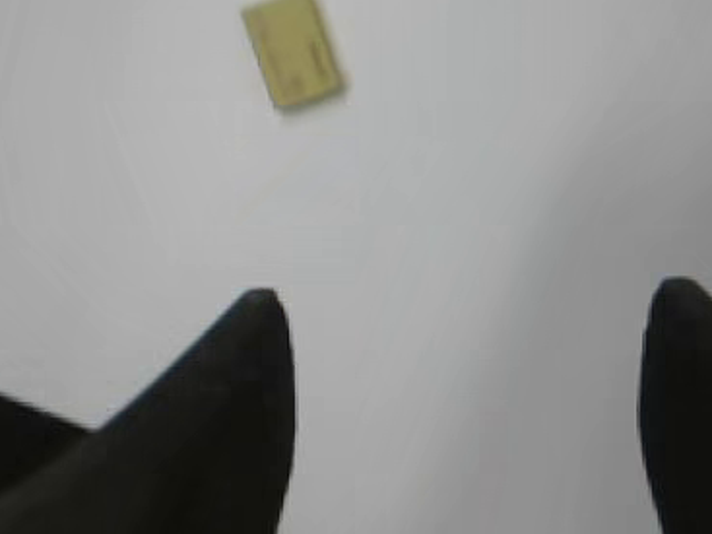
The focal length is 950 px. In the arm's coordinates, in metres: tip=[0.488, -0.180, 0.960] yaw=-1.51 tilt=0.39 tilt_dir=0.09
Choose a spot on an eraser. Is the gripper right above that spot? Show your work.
Eraser: pixel (295, 49)
Going straight down, the gripper lands at: (470, 221)
Error right in the image: about -0.051 m
Error up in the image: about 0.051 m
Image right, in the arm's axes = (cos(yaw), sin(yaw)) = (cos(-1.51), sin(-1.51)) = (0.061, -0.998)
Image up, in the arm's axes = (-sin(yaw), cos(yaw)) = (0.998, 0.061)
Move = error right * image right + error up * image up = -0.051 * (0.061, -0.998) + 0.051 * (0.998, 0.061) = (0.048, 0.054) m
Goal = tip + move = (0.488, -0.180) + (0.048, 0.054) = (0.536, -0.126) m
Distance to move = sqrt(0.048^2 + 0.054^2) = 0.072 m
Lined up (within 0.02 m)? 0.072 >= 0.02, so no
